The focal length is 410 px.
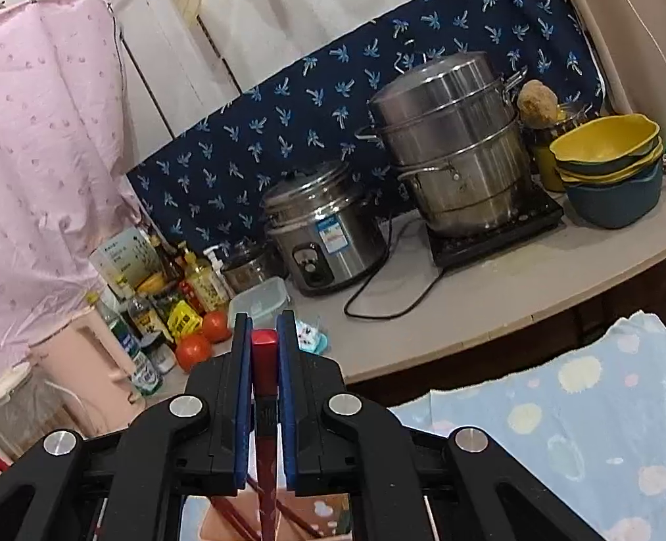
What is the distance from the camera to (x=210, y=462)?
0.065m

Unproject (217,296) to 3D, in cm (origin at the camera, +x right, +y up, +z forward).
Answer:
(-31.9, -7.6, 110.2)

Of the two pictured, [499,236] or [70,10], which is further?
[70,10]

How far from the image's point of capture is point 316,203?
0.868 metres

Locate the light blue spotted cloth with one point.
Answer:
(593, 442)

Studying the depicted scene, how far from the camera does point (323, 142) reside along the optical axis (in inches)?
42.04

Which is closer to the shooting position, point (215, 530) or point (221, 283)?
point (215, 530)

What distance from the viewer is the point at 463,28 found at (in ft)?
2.898

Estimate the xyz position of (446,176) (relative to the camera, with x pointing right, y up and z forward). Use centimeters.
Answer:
(20.8, 16.3, 70.4)

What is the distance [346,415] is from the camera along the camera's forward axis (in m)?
0.075

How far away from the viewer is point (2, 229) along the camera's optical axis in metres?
0.712

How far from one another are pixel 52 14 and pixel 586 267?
1496mm

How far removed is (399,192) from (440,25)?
1.578 ft

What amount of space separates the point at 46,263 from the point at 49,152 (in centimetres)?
32.6

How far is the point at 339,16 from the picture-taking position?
1.006 meters

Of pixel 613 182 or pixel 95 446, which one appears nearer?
pixel 95 446

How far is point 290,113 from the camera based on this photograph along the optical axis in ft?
3.409

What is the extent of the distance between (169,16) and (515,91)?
3.447 feet
